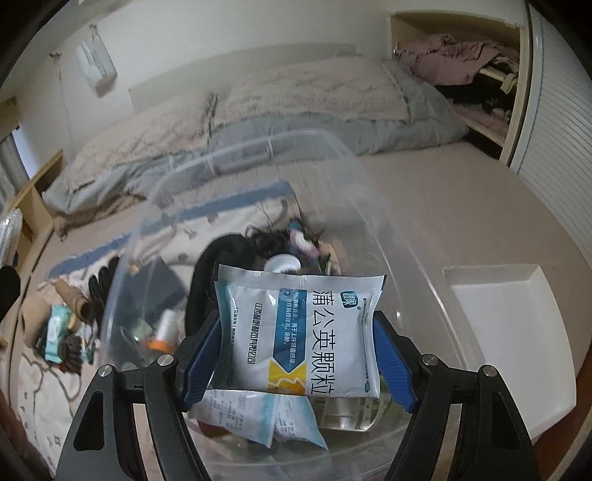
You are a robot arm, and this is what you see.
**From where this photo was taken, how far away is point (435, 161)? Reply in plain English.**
The range from the camera to point (435, 161) is 59.3 centimetres.

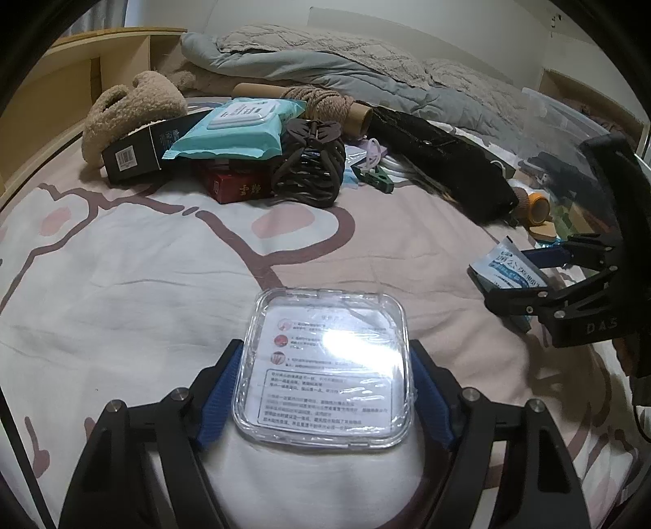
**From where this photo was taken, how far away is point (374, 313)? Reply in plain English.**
The range from the camera to point (374, 313) is 11.8 centimetres.

